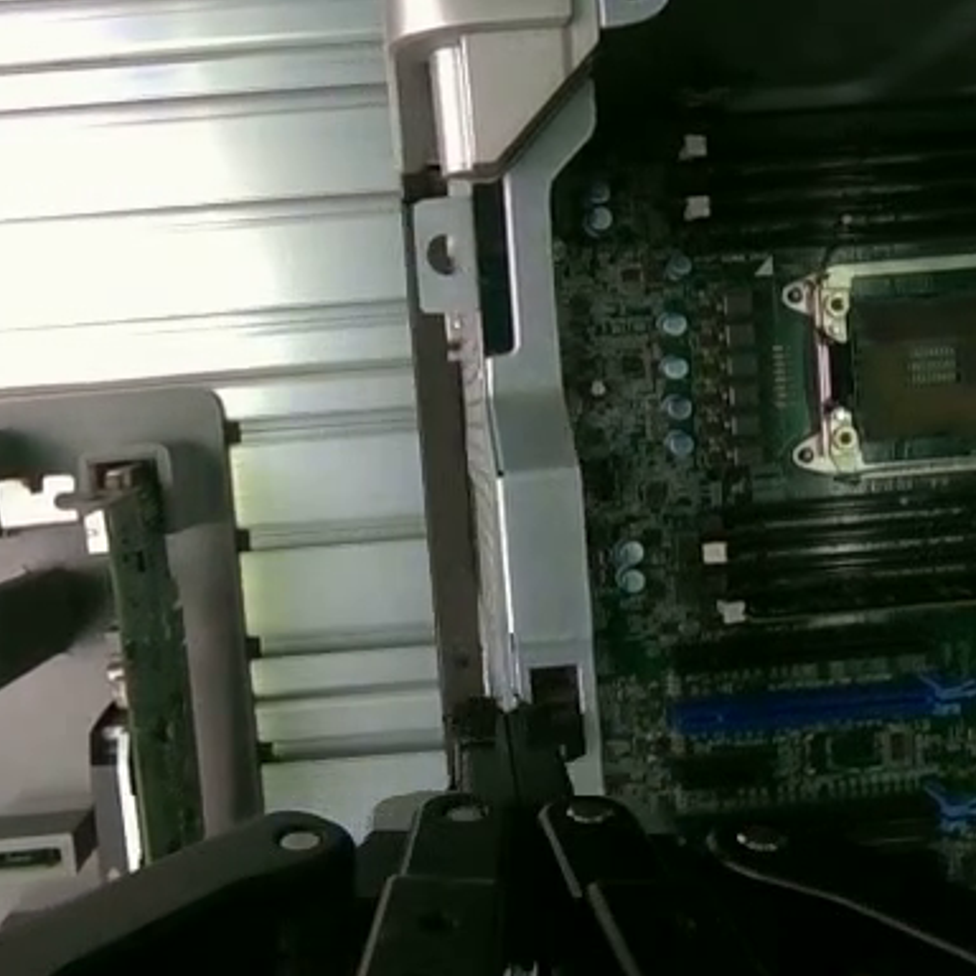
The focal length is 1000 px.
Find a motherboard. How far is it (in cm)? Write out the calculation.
Position in the image: (918, 392)
Endpoints: (909, 108), (909, 850)
Span in the image = 850 − 108 = 742 px
Physical span ≈ 26.2 cm
Depth = focal length × physical span / span in the image = 1000 × 26.2 / 742 = 35.3 cm
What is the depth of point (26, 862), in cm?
33.8
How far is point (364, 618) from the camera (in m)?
0.37
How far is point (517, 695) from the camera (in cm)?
20.3
